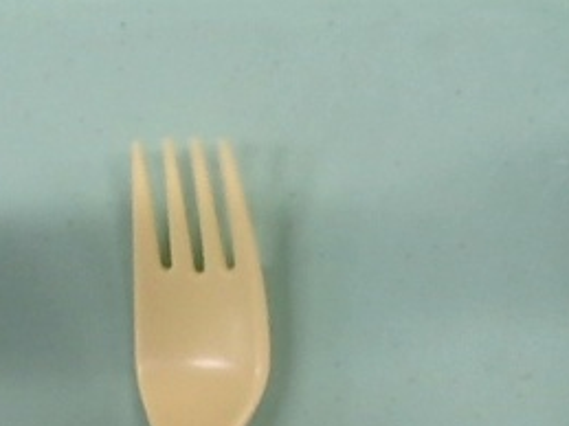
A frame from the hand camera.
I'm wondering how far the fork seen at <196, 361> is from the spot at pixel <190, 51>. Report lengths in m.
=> ~0.056m
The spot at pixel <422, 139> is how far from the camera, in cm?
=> ~15.4cm
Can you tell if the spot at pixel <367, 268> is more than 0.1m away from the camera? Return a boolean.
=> true
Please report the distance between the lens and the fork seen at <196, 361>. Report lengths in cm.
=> ~14.9cm
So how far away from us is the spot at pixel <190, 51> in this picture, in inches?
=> ~6.1in
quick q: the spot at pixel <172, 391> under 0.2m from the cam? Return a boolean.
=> true
